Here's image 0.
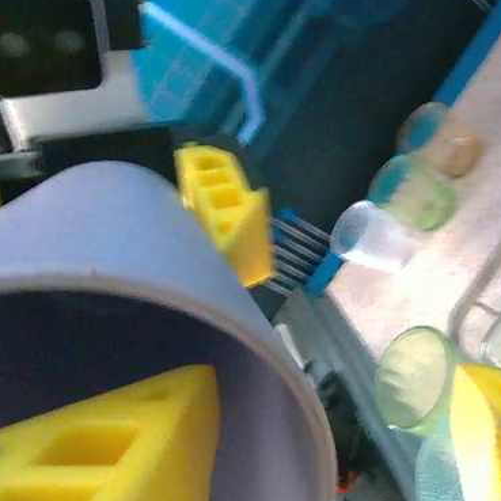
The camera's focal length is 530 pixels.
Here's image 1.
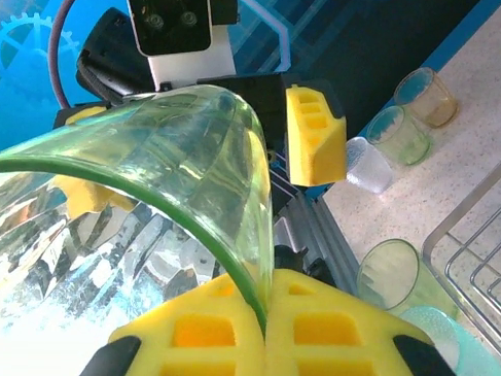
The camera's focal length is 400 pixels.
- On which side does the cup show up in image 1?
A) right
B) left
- A)
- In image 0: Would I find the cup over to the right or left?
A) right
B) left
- A)
